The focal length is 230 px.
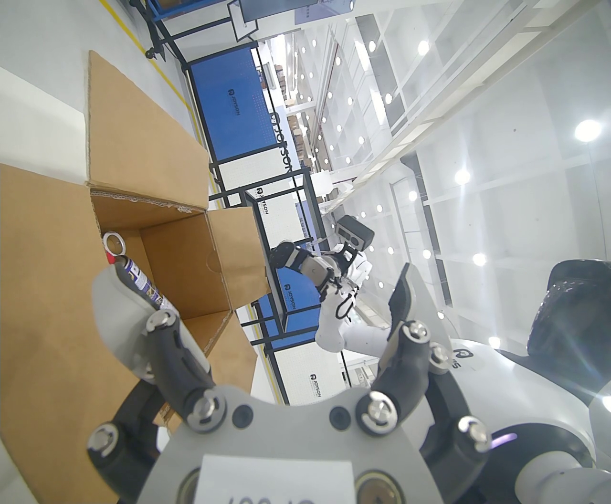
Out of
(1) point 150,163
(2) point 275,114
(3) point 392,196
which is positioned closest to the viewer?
(1) point 150,163

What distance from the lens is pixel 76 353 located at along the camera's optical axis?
0.446 ft

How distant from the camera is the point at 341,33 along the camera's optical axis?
4.562 metres

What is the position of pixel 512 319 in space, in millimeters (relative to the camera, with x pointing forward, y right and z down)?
(4020, 4126, 1182)

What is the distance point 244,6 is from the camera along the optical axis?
6.329ft

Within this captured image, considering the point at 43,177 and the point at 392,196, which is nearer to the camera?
the point at 43,177

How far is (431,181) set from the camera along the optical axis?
491.2cm

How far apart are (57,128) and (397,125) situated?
19.550 feet

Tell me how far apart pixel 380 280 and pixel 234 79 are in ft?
18.845

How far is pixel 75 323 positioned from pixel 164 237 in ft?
1.221

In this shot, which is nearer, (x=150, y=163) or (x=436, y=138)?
(x=150, y=163)

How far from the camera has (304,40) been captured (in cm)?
515.4

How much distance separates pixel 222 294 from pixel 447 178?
5.488 meters

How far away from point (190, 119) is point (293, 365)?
3639 millimetres

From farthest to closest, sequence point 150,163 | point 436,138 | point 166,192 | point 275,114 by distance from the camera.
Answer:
point 436,138 > point 275,114 > point 166,192 > point 150,163

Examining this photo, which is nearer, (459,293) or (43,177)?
(43,177)

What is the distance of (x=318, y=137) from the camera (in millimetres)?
6323

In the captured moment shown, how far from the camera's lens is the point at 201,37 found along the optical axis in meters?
2.644

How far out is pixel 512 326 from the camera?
4.029 metres

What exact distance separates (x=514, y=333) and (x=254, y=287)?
5.651 metres

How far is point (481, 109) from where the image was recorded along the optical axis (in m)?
3.838

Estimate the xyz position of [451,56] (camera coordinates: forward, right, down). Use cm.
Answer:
(352.6, 267.1, -335.1)

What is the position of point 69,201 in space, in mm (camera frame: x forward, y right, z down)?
(162, -167, -41)
